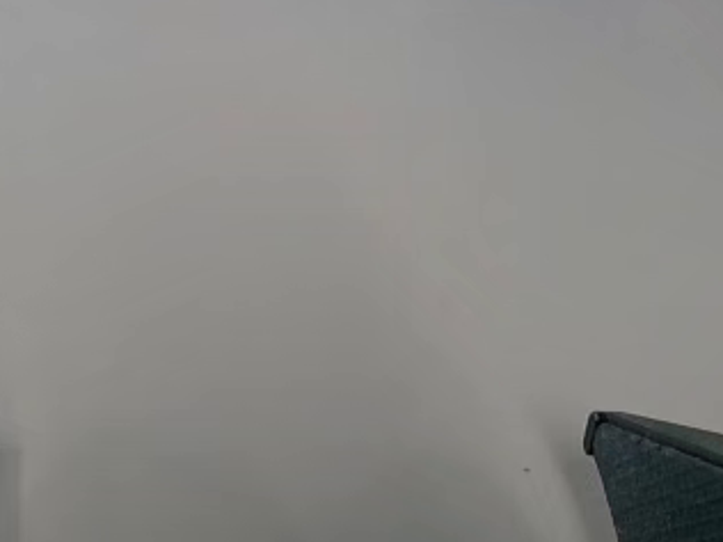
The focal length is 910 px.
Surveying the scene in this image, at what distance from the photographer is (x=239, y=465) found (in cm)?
11.3

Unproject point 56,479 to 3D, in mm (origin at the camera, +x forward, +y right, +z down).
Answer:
(106, -38, 26)

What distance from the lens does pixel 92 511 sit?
0.10 m

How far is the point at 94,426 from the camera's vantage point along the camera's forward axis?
0.372 ft

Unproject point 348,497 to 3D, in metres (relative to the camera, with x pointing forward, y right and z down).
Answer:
(0.112, -0.002, 0.028)

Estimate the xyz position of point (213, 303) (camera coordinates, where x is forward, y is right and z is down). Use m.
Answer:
(0.135, -0.022, 0.005)

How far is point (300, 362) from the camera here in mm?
129

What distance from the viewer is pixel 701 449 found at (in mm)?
86

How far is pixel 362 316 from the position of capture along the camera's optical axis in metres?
0.14

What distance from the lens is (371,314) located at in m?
0.14

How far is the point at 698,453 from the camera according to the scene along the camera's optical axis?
0.09 m

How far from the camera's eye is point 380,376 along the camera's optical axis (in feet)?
0.42
